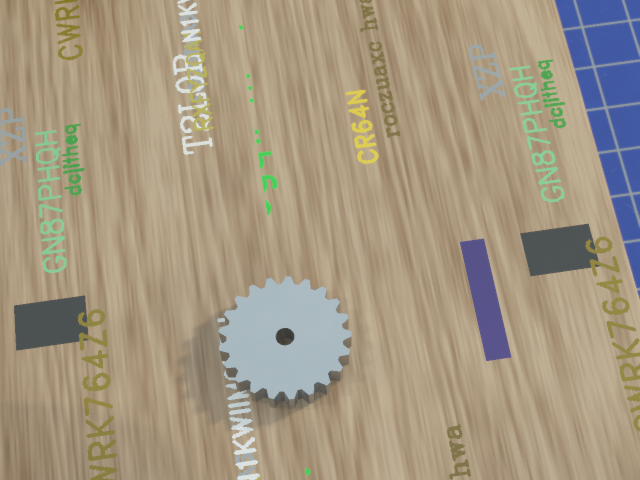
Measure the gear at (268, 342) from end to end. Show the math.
Real span ≈ 5.2 cm
Edge pixels: (221, 342), (351, 342)
Apparent span = 351 − 221 = 130 px
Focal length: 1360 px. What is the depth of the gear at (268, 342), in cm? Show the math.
Distance = focal length × real span ÷ apparent span = 1360 × 5.2 ÷ 130 = 54.4 cm
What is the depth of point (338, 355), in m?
0.53
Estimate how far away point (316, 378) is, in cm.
52.8
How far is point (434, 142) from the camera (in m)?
0.59
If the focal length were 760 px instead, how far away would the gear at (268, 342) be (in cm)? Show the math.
Distance = focal length × real span ÷ apparent span = 760 × 5.2 ÷ 130 = 30.4 cm
